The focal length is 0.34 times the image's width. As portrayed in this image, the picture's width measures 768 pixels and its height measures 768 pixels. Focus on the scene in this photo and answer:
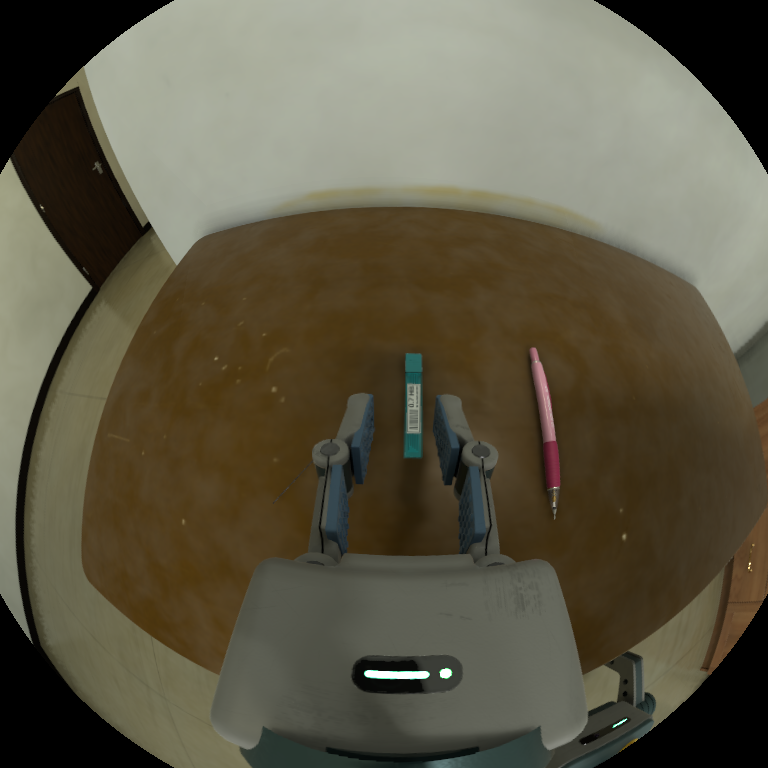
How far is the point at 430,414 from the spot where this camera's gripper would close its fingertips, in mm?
65

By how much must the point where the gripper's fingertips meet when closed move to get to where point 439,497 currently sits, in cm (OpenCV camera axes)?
(2.7, 5.5, 3.2)

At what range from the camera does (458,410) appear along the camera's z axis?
126mm

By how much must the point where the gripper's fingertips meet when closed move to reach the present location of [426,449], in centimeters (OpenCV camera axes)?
(2.0, 2.4, 4.8)

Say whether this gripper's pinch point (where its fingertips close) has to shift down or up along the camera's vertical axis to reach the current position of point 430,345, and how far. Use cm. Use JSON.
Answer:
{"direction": "up", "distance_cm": 5.6}

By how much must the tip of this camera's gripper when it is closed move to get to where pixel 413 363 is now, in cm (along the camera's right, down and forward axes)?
(1.3, -3.9, 7.4)

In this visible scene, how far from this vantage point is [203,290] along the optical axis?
0.282 metres

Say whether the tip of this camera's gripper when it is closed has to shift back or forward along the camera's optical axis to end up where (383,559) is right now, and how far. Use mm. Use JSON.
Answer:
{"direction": "back", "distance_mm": 81}

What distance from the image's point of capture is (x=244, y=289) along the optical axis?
0.273 metres

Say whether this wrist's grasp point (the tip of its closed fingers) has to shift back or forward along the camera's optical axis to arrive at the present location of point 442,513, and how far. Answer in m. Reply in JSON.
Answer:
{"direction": "forward", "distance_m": 0.027}

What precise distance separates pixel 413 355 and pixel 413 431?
6.4 centimetres

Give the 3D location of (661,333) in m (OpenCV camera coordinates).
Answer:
(0.411, -0.075, 0.229)

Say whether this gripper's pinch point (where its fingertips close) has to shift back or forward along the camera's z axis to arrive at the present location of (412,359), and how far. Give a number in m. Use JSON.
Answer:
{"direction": "forward", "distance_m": 0.076}

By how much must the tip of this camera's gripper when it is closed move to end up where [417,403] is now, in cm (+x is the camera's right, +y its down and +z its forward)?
(1.4, -0.9, 5.8)

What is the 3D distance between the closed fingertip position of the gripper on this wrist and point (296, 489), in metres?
0.097

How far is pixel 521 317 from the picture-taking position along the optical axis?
236 mm

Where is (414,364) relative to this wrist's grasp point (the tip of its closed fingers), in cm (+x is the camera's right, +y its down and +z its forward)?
(1.4, -3.8, 7.4)

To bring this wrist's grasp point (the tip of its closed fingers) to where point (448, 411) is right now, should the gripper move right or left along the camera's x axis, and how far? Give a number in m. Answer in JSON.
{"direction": "right", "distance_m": 0.021}
